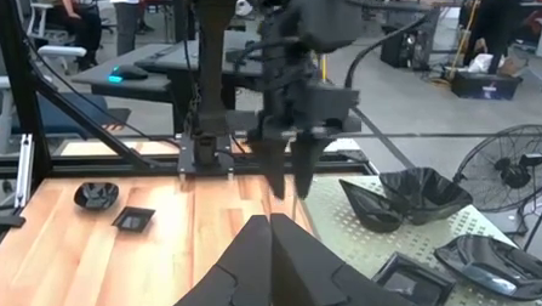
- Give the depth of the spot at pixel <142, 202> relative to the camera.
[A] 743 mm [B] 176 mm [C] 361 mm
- A
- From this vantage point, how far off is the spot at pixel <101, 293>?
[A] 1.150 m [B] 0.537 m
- B
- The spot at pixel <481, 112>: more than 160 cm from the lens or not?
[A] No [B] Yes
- B
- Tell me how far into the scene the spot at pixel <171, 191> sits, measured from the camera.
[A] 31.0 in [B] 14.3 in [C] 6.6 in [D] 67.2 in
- A
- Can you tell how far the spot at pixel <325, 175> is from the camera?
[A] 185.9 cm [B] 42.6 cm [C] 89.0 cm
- C
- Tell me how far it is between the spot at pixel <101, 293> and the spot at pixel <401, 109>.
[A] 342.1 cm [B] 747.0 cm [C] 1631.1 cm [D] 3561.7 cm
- A
